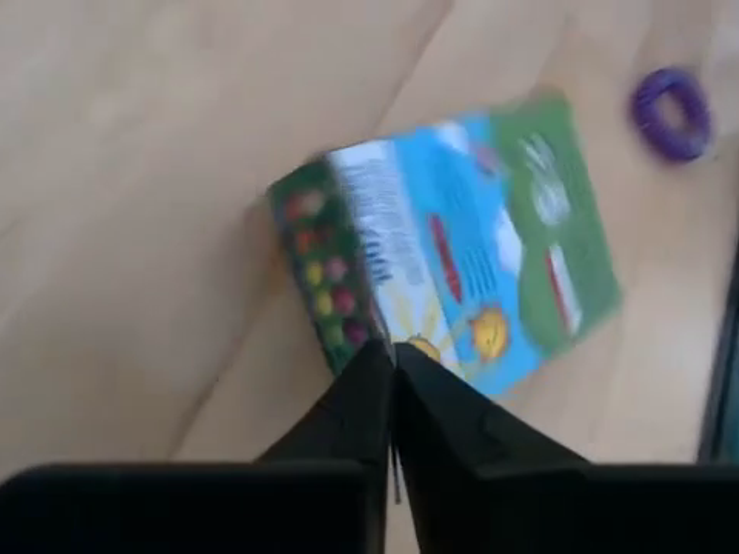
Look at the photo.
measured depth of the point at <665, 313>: 0.219 meters.
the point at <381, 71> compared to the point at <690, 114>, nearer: The point at <381, 71>.
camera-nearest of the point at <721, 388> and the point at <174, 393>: The point at <174, 393>.
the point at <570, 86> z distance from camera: 0.210 meters.
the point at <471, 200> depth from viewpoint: 0.125 meters.
